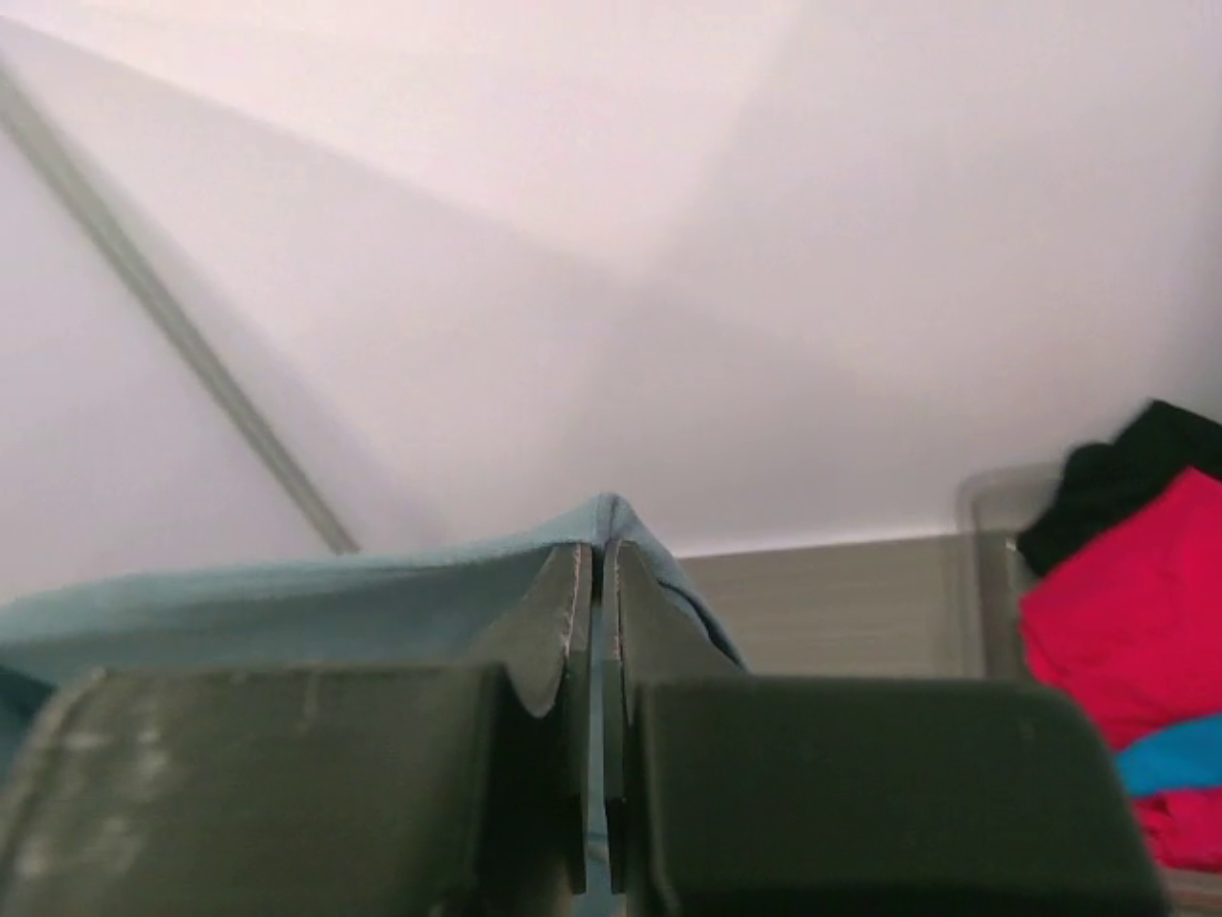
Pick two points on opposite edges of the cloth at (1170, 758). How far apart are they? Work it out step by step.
Physical size: about 4.2 cm
Opposite edges: (1167, 729), (1175, 789)
Size in pixels = sqrt((1175 - 1167)^2 + (789 - 729)^2) = 61 px
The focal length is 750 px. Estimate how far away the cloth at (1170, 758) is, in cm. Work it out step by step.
Depth = focal length * physical size / size in pixels = 750 * 4.2 / 61 = 51.6 cm
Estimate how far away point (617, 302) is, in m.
0.817
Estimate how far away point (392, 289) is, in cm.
88.5
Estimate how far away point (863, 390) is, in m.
0.803
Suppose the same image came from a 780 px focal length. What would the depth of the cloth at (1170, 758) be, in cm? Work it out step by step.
Depth = focal length * physical size / size in pixels = 780 * 4.2 / 61 = 53.7 cm
